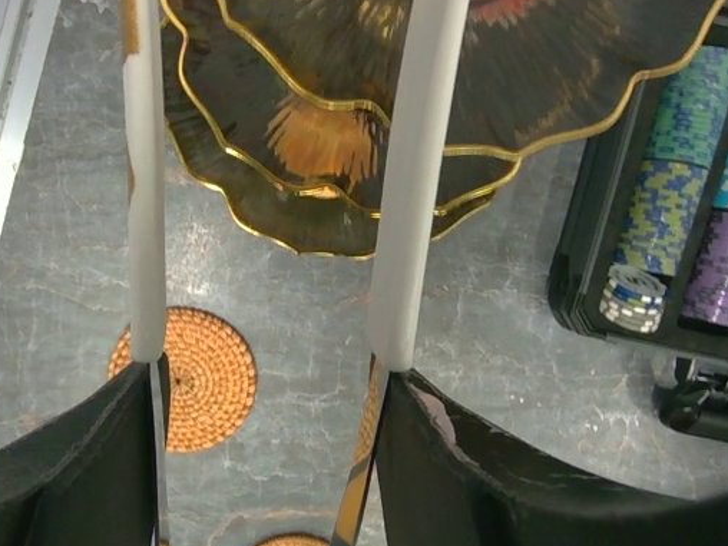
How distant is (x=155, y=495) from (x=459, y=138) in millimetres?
122

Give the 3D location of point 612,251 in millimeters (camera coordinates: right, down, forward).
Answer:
(154, -13, 416)

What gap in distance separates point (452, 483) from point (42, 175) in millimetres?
411

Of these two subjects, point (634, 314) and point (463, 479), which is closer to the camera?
point (463, 479)

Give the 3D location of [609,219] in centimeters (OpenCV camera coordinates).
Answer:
(15.2, -3.3, 41.5)

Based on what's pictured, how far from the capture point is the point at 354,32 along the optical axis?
0.179m

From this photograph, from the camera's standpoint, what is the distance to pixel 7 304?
41.1cm

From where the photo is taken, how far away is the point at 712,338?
17.10 inches

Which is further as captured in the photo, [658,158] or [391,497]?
[658,158]

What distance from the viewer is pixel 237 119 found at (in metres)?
0.274

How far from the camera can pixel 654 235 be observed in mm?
403

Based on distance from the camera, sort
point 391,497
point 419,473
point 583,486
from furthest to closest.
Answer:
1. point 391,497
2. point 419,473
3. point 583,486

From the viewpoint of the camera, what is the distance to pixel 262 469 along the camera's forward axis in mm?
452

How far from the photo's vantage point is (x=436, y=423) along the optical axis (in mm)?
97

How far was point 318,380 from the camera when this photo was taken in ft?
1.479

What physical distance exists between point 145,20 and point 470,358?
0.392 metres

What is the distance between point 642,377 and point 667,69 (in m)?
0.345

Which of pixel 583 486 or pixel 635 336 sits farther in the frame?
pixel 635 336

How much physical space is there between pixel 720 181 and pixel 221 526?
1.348 feet

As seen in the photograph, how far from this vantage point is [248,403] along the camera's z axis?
44.0 centimetres

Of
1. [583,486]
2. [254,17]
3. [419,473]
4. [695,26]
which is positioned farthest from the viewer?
[695,26]

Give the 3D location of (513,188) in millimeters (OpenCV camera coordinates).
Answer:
(103, -59, 455)

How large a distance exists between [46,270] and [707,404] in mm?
480
